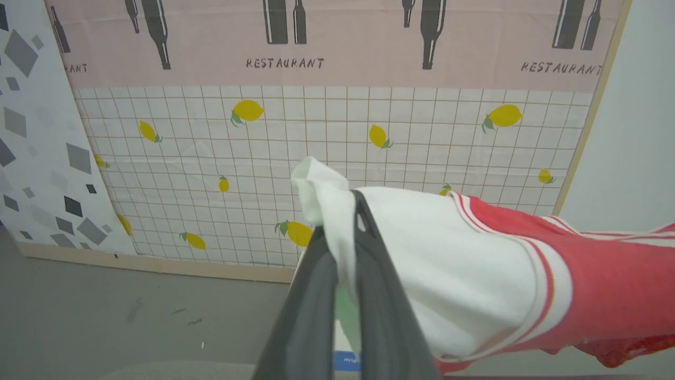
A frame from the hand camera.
1. distance from camera to the spot at <43, 206>? Answer in a sentence.
From the viewpoint of this photo, the spot at <43, 206> is 0.810m away.
2. distance from camera to the spot at <418, 77>? Answer in a sentence.
From the viewpoint of this photo, the spot at <418, 77> is 0.570m away.
3. distance from camera to the spot at <434, 83>? Answer in a sentence.
From the viewpoint of this photo, the spot at <434, 83> is 0.571m away.
4. distance from camera to the spot at <137, 75>? Answer in a sentence.
From the viewpoint of this photo, the spot at <137, 75> is 0.611m away.
